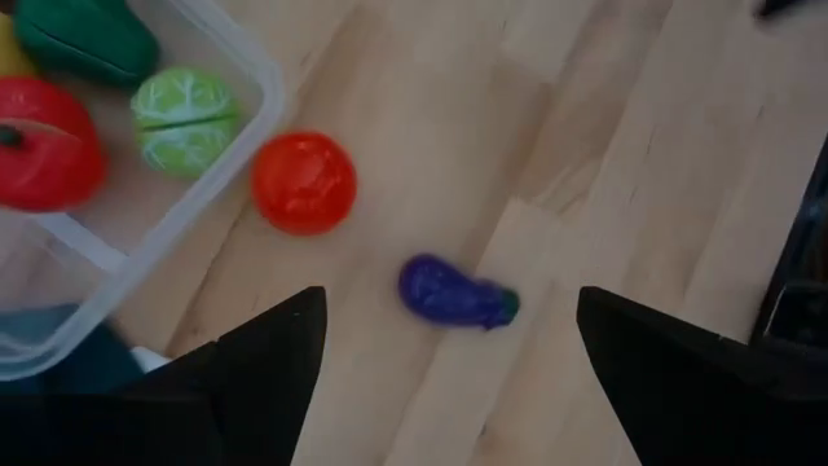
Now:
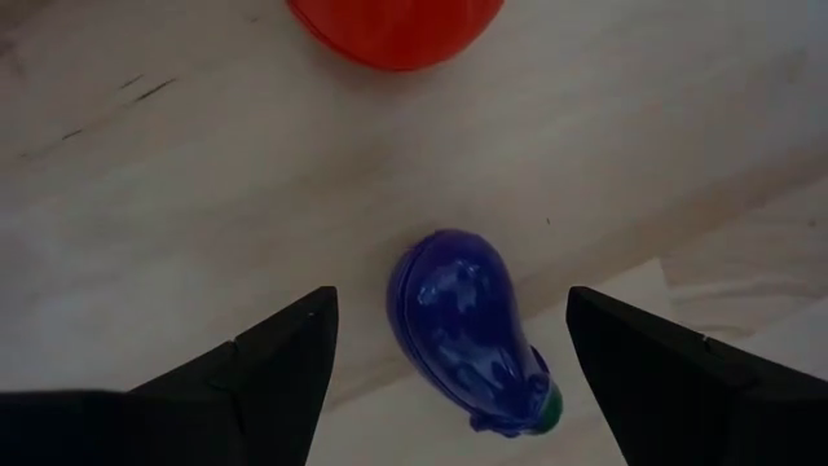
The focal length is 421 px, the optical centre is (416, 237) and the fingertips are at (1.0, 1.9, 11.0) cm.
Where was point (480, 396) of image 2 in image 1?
[474, 315]
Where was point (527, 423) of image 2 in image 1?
[504, 313]
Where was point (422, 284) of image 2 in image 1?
[412, 288]
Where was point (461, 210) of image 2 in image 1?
[409, 246]
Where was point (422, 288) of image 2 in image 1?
[413, 289]
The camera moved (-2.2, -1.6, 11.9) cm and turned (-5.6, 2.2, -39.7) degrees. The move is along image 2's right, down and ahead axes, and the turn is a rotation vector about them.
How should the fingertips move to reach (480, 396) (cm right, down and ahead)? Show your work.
Match in image 1: (474, 315)
Lens distortion: small
Corrected for the turn = (474, 315) rotated by (5.6, -2.2, 39.7) degrees = (410, 289)
Parallax in y = 289 - 396 = -107 px
Pixels from centre = 289 - 237 = 52 px
Depth = (focal length × move down - pixels from centre × move ahead) / parallax = (421 × (-1.6) - 52 × 11.9) / (-107) = (-673.6 - 618.8) / (-107) = -1292.4 / (-107) = 12.1 cm
Right of the camera = (x - centre x) × depth / focal length = (480 - 416) × 12.1 / 421 = 1.8 cm
Down from the camera = (y - centre y) × depth / focal length = (396 - 237) × 12.1 / 421 = 4.6 cm
From the fingertips = (right, down, depth) - fingertips = (1.8, 4.6, 12.1) - (1.0, 1.9, 11.0) = (0.8, 2.7, 1.1) cm
Between the fingers? no
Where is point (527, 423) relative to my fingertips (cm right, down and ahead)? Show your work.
Match in image 1: (504, 313)
Lens distortion: small
Corrected for the turn = (504, 313) rotated by (5.6, -2.2, 39.7) degrees = (433, 306)
Parallax in y = 306 - 423 = -117 px
Pixels from centre = 306 - 237 = 69 px
Depth = (focal length × move down - pixels from centre × move ahead) / parallax = (421 × (-1.6) - 69 × 11.9) / (-117) = (-673.6 - 821.1) / (-117) = -1494.7 / (-117) = 12.8 cm
Right of the camera = (x - centre x) × depth / focal length = (527 - 416) × 12.8 / 421 = 3.4 cm
Down from the camera = (y - centre y) × depth / focal length = (423 - 237) × 12.8 / 421 = 5.7 cm
From the fingertips = (right, down, depth) - fingertips = (3.4, 5.7, 12.8) - (1.0, 1.9, 11.0) = (2.4, 3.8, 1.8) cm
Between the fingers? no
